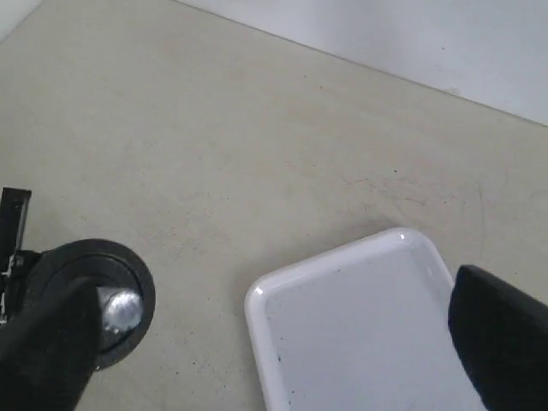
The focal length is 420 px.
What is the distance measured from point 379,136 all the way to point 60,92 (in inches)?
21.98

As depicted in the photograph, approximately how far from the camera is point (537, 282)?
1.237ft

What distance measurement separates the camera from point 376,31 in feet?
1.633

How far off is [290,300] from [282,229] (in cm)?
8.1

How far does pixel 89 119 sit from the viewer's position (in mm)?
677

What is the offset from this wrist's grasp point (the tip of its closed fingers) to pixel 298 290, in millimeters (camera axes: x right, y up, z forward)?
(26, -72, 315)

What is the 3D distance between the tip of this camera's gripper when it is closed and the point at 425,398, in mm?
304

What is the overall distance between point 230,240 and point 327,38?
0.979 feet

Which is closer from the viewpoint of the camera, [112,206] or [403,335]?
[403,335]

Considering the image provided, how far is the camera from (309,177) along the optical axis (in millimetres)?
502

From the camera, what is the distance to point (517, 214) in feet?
1.350

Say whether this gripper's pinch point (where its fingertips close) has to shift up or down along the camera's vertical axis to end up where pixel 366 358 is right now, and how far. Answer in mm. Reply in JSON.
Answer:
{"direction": "down", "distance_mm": 121}

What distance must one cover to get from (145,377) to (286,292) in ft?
0.555

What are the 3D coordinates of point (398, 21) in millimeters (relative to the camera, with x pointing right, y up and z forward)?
(138, 181, 463)

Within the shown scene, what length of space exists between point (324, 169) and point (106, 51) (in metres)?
0.494

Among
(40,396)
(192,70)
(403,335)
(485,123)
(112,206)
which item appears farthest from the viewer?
(192,70)

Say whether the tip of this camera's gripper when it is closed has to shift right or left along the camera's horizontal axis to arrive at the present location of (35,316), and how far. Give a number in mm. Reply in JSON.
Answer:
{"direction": "left", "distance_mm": 55}

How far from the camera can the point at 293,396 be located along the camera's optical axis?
0.390 metres

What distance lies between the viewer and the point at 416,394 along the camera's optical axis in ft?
1.182

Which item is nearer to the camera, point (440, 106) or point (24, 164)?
point (440, 106)

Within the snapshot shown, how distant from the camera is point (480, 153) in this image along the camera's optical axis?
45.4 centimetres

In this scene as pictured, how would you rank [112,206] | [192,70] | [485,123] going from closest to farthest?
[485,123] < [112,206] < [192,70]

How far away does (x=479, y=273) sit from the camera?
10.8cm

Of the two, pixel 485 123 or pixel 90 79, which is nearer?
pixel 485 123

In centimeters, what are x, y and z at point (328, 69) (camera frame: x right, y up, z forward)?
(7.7, 16.3, 58.0)

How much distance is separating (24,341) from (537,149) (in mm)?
483

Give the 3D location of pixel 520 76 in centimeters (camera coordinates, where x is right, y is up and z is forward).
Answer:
(24.4, 11.0, 42.0)
